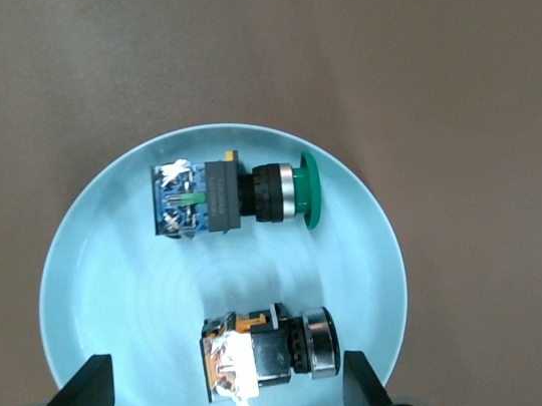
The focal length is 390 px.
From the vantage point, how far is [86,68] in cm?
19.6

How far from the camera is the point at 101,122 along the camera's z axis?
19.8 centimetres

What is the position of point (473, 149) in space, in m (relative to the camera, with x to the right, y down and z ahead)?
(0.114, -0.030, 0.224)

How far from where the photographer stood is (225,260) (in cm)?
20.7

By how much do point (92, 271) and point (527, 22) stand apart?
0.274 meters

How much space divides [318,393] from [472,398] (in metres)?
0.093

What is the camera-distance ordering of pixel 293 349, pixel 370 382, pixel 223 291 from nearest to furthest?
pixel 370 382 < pixel 293 349 < pixel 223 291

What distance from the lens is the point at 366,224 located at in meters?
0.206

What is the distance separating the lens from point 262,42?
0.207 meters

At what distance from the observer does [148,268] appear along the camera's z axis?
0.662 ft

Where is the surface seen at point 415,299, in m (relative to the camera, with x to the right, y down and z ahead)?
(0.082, 0.055, 0.222)

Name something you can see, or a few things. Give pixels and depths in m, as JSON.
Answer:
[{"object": "orange switch", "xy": [266, 356], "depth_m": 0.183}, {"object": "green switch", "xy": [232, 196], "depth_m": 0.177}, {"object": "blue plate", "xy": [81, 300], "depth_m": 0.196}]

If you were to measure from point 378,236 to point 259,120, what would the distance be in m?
0.087

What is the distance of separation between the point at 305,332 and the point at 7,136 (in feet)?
0.587

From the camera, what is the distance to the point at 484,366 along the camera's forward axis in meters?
0.229

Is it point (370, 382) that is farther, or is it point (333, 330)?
point (333, 330)

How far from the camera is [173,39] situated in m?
0.201
